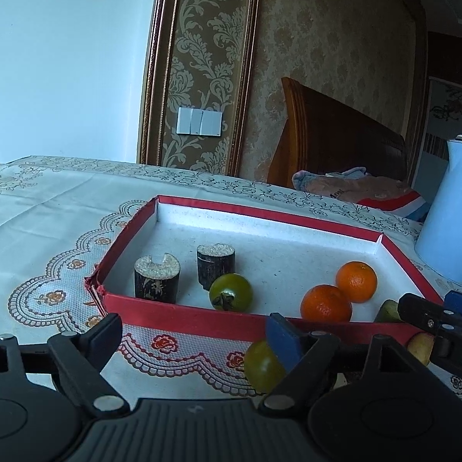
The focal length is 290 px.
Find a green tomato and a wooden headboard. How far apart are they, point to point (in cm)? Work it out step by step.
Green tomato: at (231, 290), depth ≈ 20.9 cm
Wooden headboard: at (326, 135), depth ≈ 120.6 cm
Difference in the image plane ≈ 82.1 cm
Depth difference = 120.6 - 20.9 = 99.7 cm
Total distance = sqrt(difference in the image plane^2 + depth difference^2) = sqrt(82.1^2 + 99.7^2) = 129.2 cm
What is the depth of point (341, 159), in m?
1.33
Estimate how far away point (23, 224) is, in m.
0.32
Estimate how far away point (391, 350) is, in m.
0.08
